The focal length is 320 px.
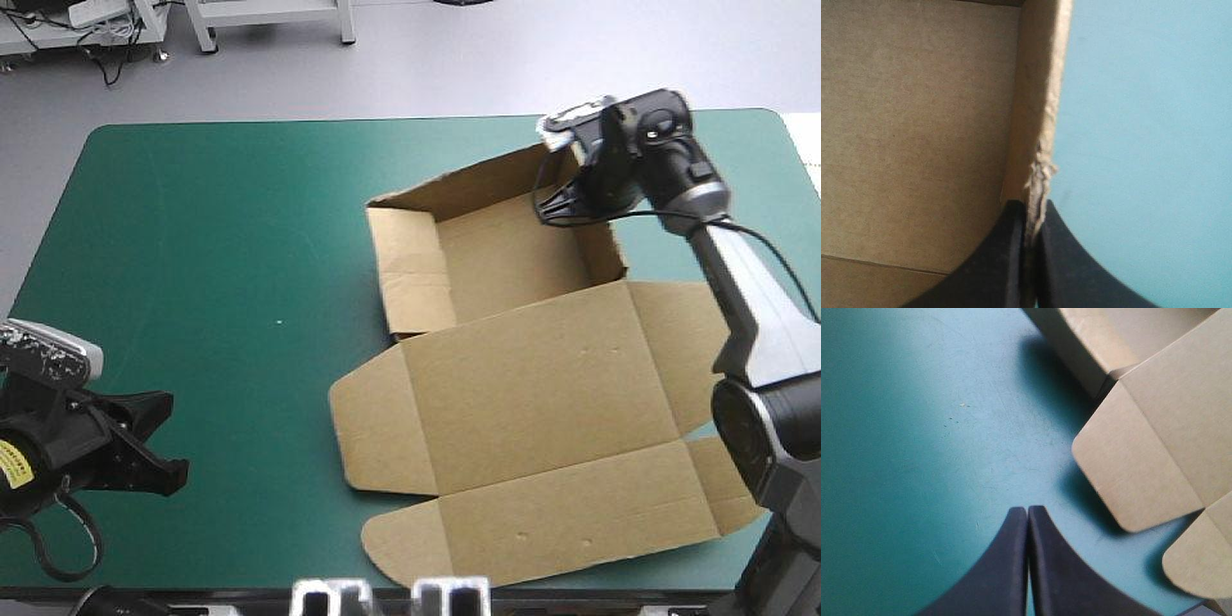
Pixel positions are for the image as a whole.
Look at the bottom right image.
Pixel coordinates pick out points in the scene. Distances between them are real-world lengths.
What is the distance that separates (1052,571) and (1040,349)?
43.2 centimetres

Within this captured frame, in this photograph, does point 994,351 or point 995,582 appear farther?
point 994,351

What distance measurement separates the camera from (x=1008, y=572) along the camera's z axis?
75 millimetres

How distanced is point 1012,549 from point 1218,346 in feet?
0.985

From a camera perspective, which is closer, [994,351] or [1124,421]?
[1124,421]

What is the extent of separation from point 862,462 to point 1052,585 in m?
0.376

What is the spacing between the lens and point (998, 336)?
474 mm

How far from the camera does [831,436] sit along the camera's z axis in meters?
0.396

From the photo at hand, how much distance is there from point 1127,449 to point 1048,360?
0.649 ft

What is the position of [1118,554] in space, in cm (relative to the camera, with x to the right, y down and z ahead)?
(10.7, 12.2, 36.1)

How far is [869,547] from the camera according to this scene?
0.347 metres

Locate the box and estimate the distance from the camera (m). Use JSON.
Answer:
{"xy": [1142, 455], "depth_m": 0.323}

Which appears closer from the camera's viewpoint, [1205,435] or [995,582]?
[995,582]

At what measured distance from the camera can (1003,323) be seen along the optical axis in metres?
0.485

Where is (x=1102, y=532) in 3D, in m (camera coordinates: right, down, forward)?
(0.090, 0.100, 0.369)

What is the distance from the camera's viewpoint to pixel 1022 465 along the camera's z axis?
396 millimetres

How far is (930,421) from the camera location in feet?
1.353

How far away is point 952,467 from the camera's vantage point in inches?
15.34
